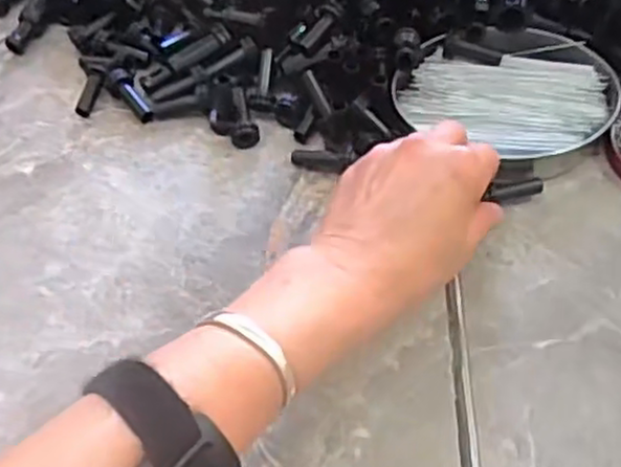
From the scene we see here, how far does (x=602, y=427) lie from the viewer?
364 mm

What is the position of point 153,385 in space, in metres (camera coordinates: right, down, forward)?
(-0.059, 0.057, 0.281)

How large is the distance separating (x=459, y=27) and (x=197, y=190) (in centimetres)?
19.3

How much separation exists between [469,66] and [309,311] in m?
0.245

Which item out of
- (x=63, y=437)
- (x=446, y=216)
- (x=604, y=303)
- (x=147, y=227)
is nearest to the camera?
(x=63, y=437)

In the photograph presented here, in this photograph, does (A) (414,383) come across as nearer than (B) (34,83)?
Yes

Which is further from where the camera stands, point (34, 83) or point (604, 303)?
point (34, 83)

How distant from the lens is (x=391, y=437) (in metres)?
0.368

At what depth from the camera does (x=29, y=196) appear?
460mm

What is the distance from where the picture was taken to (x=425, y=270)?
346 mm

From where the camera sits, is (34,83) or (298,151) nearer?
(298,151)

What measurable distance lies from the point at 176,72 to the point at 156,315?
0.568ft

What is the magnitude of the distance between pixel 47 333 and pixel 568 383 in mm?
275

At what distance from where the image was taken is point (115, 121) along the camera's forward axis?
492 millimetres

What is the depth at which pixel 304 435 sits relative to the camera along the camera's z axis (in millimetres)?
371

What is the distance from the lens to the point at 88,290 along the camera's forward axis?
1.377 feet

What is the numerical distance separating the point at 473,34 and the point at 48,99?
0.918 feet

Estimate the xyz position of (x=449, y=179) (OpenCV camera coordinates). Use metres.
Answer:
(0.065, -0.025, 0.353)

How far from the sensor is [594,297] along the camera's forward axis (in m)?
0.407

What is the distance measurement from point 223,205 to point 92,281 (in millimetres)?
87

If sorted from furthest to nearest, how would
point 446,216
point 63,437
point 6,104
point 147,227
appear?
point 6,104 > point 147,227 > point 446,216 > point 63,437

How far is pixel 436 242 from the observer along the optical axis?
0.348 m

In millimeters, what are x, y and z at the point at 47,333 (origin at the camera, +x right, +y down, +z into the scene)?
(-141, 54, 406)
